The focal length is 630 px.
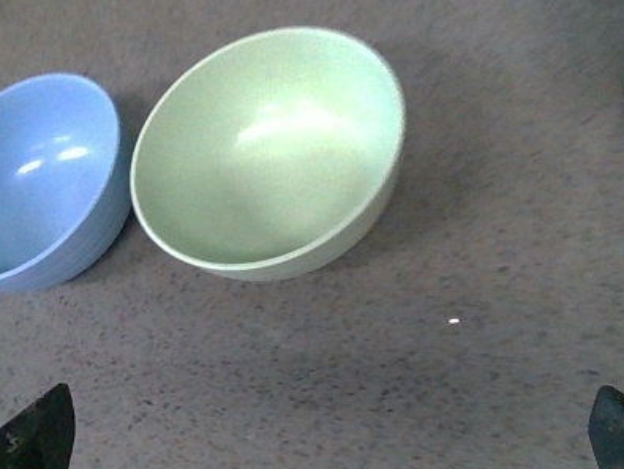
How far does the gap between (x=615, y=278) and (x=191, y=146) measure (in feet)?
0.680

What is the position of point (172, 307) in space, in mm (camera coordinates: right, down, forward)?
(-73, 38, 323)

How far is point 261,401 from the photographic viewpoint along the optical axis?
0.936ft

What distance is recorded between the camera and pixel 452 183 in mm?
310

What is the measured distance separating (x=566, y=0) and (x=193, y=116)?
0.204 metres

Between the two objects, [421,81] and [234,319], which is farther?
[421,81]

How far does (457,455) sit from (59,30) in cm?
41.3

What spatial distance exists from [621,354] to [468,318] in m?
0.060

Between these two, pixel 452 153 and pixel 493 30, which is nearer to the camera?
pixel 452 153

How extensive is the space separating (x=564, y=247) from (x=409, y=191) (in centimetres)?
7.5

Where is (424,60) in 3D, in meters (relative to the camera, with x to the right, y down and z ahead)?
(0.060, -0.095, 0.352)

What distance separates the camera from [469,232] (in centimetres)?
29.6

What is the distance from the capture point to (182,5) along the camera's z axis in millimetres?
439

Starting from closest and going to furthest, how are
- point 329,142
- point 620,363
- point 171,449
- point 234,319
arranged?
point 620,363
point 171,449
point 234,319
point 329,142

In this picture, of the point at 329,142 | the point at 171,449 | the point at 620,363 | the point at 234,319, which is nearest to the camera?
the point at 620,363

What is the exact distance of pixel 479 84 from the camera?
334 mm

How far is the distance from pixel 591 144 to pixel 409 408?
0.148 metres

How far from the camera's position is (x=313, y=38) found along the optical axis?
0.308 meters

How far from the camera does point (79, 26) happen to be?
46.6cm

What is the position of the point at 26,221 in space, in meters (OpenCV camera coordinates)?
(-0.172, -0.008, 0.368)

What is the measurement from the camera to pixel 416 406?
265 mm

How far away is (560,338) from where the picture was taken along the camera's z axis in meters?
0.262

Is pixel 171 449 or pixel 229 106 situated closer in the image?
pixel 171 449
